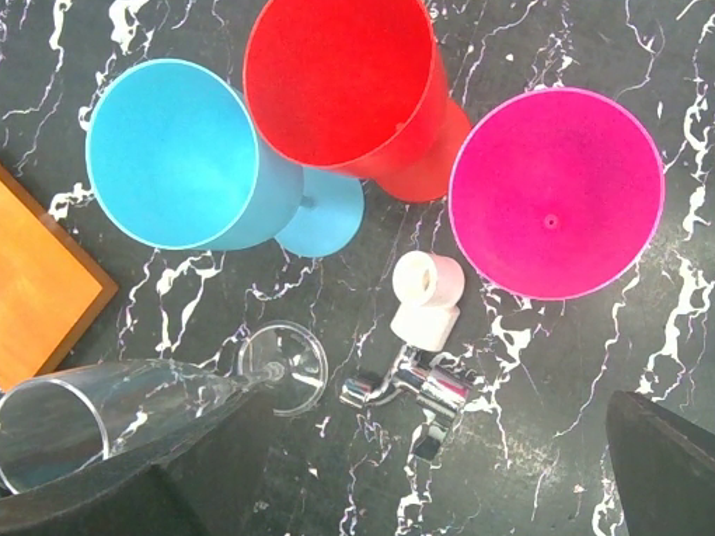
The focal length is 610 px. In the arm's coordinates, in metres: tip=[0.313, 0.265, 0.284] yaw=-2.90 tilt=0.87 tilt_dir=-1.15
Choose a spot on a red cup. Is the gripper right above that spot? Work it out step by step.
Red cup: pixel (355, 114)
Going straight down, the gripper lands at: (517, 342)
Offset right in the picture ≈ -0.079 m
Offset up in the picture ≈ 0.127 m
Picture right, in the arm's axes = (cos(yaw), sin(yaw)) = (cos(-2.90), sin(-2.90)) = (-0.971, -0.239)
Picture up, in the arm's axes = (-sin(yaw), cos(yaw)) = (0.239, -0.971)
Move = offset right · picture right + offset up · picture up = -0.079 · (-0.971, -0.239) + 0.127 · (0.239, -0.971) = (0.107, -0.104) m
New position = tip + move = (0.313, 0.265) + (0.107, -0.104) = (0.420, 0.161) m
Distance to move = √(0.107² + (-0.104)²) = 0.149 m
Lined up (within 0.02 m)? 0.149 ≥ 0.02, so no
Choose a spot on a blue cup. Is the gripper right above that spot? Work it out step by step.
Blue cup: pixel (198, 188)
Going straight down, the gripper lands at: (517, 342)
Offset right in the picture ≈ -0.163 m
Offset up in the picture ≈ 0.087 m
Picture right, in the arm's axes = (cos(yaw), sin(yaw)) = (cos(-2.90), sin(-2.90)) = (-0.971, -0.239)
Picture up, in the arm's axes = (-sin(yaw), cos(yaw)) = (0.239, -0.971)
Move = offset right · picture right + offset up · picture up = -0.163 · (-0.971, -0.239) + 0.087 · (0.239, -0.971) = (0.179, -0.046) m
New position = tip + move = (0.313, 0.265) + (0.179, -0.046) = (0.492, 0.219) m
Distance to move = √(0.179² + (-0.046)²) = 0.185 m
Lined up (within 0.02 m)? 0.185 ≥ 0.02, so no
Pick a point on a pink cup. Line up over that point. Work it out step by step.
Pink cup: pixel (557, 170)
Going straight down, the gripper lands at: (517, 342)
Offset right in the picture ≈ 0.027 m
Offset up in the picture ≈ 0.091 m
Picture right, in the arm's axes = (cos(yaw), sin(yaw)) = (cos(-2.90), sin(-2.90)) = (-0.971, -0.239)
Picture up, in the arm's axes = (-sin(yaw), cos(yaw)) = (0.239, -0.971)
Move = offset right · picture right + offset up · picture up = 0.027 · (-0.971, -0.239) + 0.091 · (0.239, -0.971) = (-0.004, -0.095) m
New position = tip + move = (0.313, 0.265) + (-0.004, -0.095) = (0.309, 0.170) m
Distance to move = √((-0.004)² + (-0.095)²) = 0.095 m
Lined up already (within 0.02 m)? 0.095 ≥ 0.02, so no
